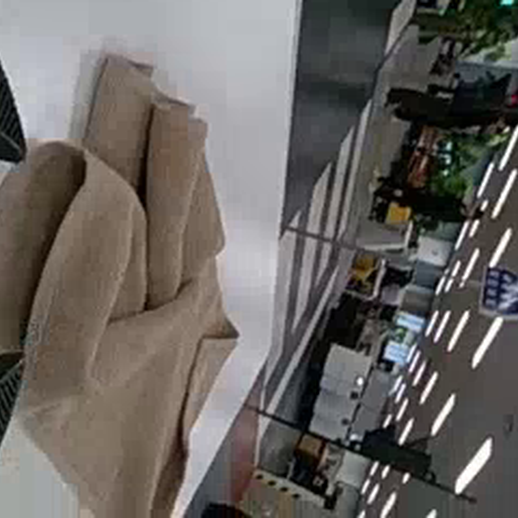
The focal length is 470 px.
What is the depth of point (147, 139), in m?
0.33
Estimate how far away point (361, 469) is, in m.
9.28
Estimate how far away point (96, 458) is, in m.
0.42
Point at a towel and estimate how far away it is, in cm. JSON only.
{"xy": [100, 236], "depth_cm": 27.1}
